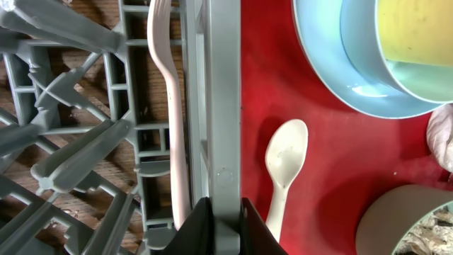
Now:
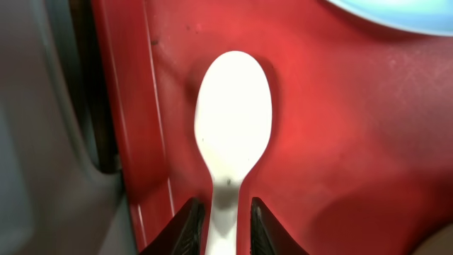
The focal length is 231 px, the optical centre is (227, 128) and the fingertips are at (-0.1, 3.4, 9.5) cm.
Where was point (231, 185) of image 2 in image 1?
[285, 188]
